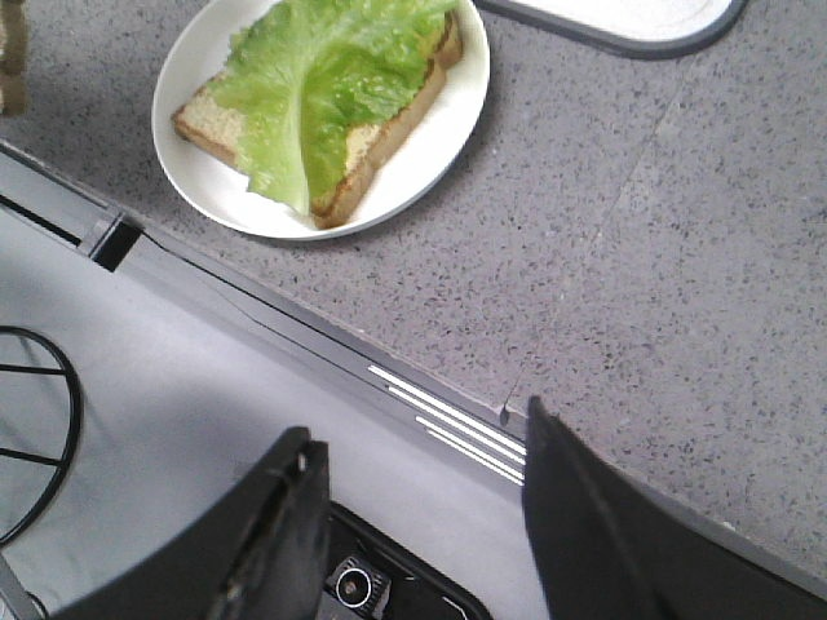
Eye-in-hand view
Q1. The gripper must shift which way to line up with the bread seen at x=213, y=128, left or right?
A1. Left.

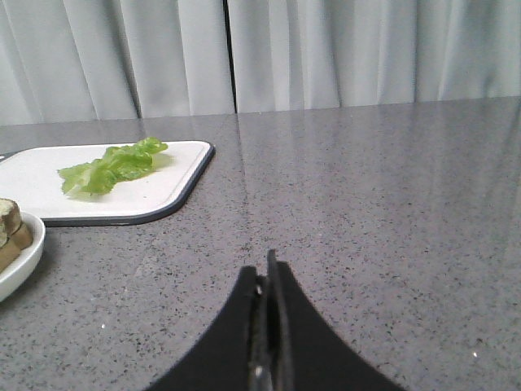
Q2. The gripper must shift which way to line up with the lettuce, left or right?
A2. Left.

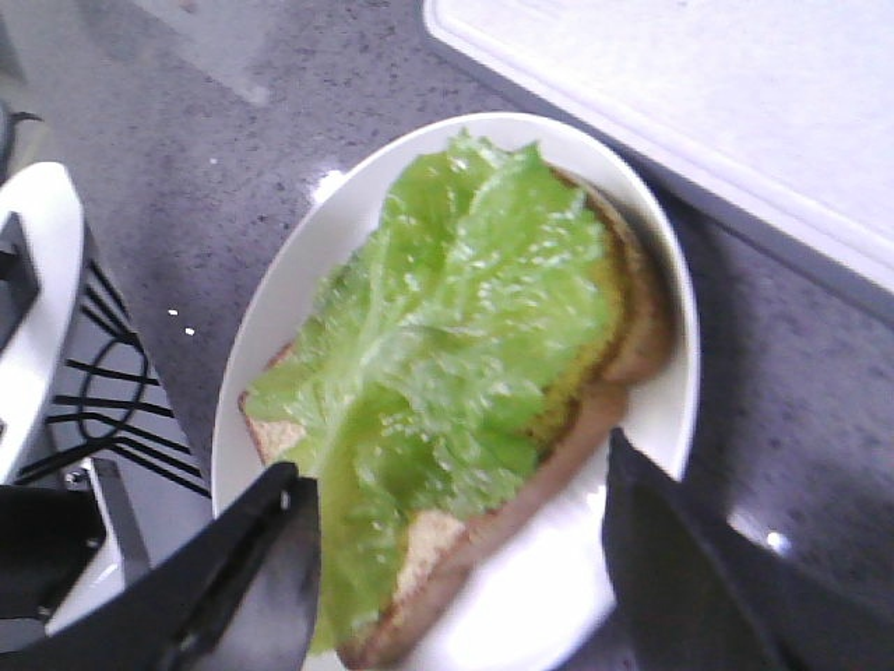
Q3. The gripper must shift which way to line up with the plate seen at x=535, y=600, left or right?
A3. Right.

